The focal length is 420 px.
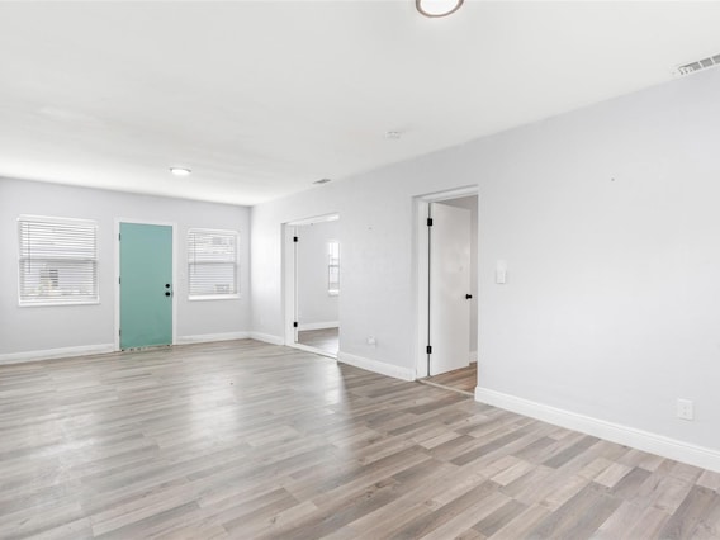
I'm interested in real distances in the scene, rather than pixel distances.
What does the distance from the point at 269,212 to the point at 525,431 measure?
5847 millimetres

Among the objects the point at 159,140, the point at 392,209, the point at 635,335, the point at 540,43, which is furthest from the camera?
the point at 392,209

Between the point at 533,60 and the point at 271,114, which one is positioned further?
the point at 271,114

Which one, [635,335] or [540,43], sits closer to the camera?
[540,43]

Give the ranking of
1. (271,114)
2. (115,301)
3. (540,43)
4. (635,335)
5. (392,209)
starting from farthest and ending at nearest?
1. (115,301)
2. (392,209)
3. (271,114)
4. (635,335)
5. (540,43)

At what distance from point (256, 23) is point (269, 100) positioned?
1.02 metres

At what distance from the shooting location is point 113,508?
2.30m

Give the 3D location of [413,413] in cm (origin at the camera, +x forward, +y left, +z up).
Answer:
(374, -49, -129)

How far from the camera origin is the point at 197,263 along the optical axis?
25.5ft

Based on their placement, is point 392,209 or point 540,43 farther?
point 392,209

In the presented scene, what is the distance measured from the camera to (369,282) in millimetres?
5554

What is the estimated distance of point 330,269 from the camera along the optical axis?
9.95 m

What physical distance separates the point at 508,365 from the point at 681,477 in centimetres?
150

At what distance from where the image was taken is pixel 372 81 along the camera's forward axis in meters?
2.92

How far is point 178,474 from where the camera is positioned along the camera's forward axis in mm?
2673

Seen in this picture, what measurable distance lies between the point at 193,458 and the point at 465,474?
183 cm

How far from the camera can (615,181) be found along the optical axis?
10.2 feet

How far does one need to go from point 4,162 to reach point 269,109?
395 cm

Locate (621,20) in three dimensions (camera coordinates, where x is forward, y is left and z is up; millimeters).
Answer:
(2167, -1388, 1320)

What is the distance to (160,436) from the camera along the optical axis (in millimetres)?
3298

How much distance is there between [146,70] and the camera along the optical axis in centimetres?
278

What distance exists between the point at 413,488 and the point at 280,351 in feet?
15.3

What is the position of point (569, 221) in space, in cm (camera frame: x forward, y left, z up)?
(339, -173, 40)
